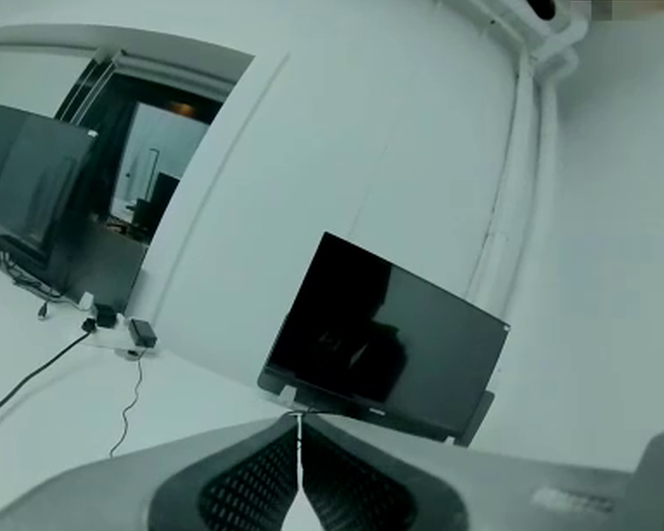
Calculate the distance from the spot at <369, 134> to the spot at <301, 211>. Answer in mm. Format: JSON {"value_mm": 392}
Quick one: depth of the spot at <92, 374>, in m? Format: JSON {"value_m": 0.363}
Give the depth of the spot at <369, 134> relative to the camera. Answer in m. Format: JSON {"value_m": 0.911}
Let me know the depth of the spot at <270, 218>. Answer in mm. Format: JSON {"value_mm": 814}
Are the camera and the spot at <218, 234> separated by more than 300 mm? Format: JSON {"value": true}
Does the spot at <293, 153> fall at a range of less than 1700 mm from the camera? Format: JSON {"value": true}
